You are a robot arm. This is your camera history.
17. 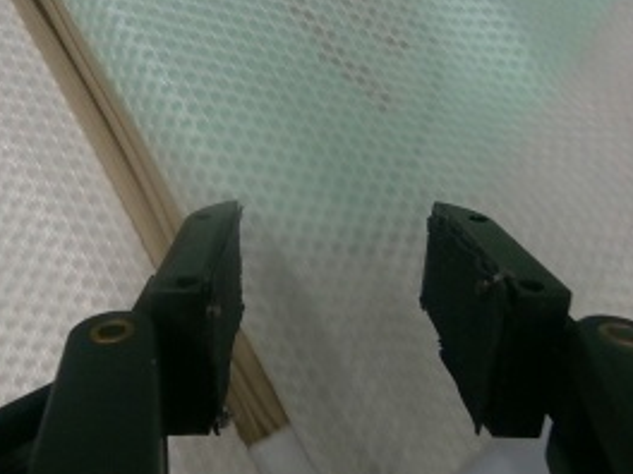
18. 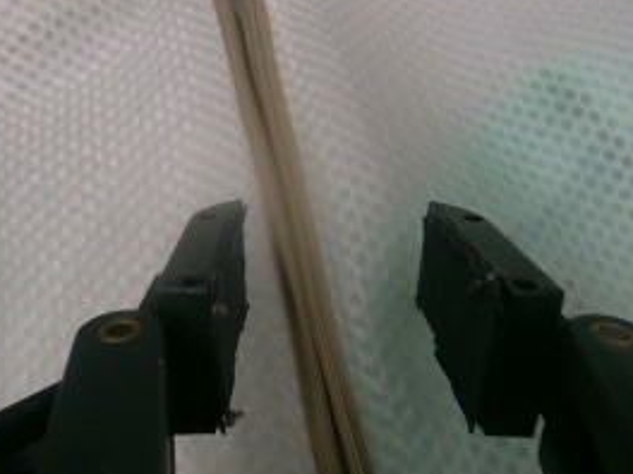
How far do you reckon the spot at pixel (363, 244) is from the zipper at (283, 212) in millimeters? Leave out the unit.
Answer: 22
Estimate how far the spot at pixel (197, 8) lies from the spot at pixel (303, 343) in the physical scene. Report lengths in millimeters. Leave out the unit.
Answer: 99
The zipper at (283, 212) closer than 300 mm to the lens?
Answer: yes
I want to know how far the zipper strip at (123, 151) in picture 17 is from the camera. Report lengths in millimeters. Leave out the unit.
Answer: 141
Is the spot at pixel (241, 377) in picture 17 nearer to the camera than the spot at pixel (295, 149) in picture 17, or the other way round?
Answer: spot at pixel (241, 377) in picture 17
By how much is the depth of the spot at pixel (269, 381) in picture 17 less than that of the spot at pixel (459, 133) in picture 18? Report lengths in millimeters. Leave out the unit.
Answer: 20
